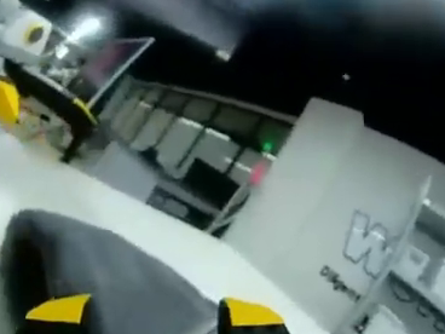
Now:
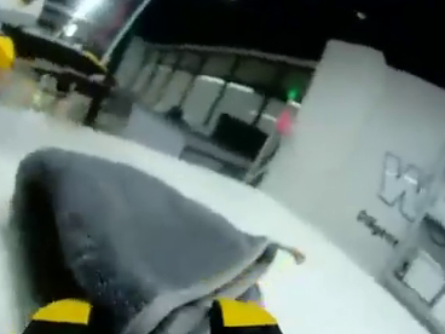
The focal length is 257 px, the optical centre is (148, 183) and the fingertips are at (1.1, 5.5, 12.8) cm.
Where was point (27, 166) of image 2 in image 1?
[17, 222]
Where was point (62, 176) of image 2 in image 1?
[53, 242]
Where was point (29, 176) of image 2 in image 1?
[20, 232]
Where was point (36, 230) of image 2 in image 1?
[24, 286]
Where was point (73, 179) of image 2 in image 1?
[63, 248]
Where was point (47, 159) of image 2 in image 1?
[37, 219]
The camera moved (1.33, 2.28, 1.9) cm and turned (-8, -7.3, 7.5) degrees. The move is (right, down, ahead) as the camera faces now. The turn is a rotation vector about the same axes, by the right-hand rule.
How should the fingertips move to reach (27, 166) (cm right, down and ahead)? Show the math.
In image 1: (17, 222)
Lens distortion: too large to triangulate
Estimated depth ≈ 16.2 cm
Right of the camera ≈ -8.3 cm
Down from the camera ≈ -1.1 cm
Offset = (right, down, depth) - fingertips = (-8.3, -1.1, 16.2) - (1.1, 5.5, 12.8) = (-9.4, -6.6, 3.4) cm
Is that point where the fingertips would close? no
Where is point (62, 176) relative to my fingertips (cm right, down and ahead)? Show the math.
In image 1: (53, 242)
Lens distortion: small
Without the rotation = (53, 242) rotated by (8, 7.3, -7.5) degrees = (96, 213)
Shift in y = 213 - 176 = 37 px
Pixels from centre = 213 - 183 = 30 px
Depth = (focal length × move down - pixels from centre × move ahead) / shift = (257 × 2.28 - 30 × 1.9) / 37 = (585.96 - 57) / 37 = 528.96 / 37 = 14.3 cm
Right of the camera ≈ -5.0 cm
Down from the camera ≈ -0.4 cm
Offset = (right, down, depth) - fingertips = (-5.0, -0.4, 14.3) - (1.1, 5.5, 12.8) = (-6.1, -5.9, 1.5) cm
Is that point where the fingertips would close? no
